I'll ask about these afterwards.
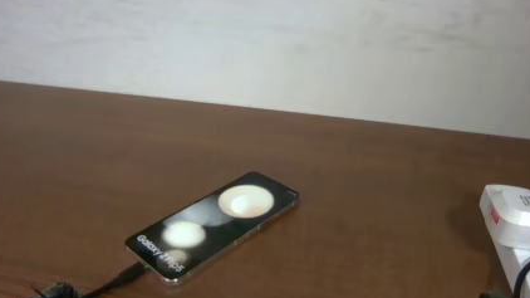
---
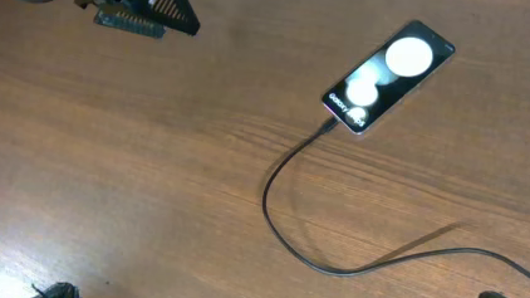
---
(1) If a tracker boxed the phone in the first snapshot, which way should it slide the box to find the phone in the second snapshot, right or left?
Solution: right
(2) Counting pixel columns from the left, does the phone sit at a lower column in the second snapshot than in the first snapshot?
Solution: no
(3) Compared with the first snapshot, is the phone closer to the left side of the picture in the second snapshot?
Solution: no
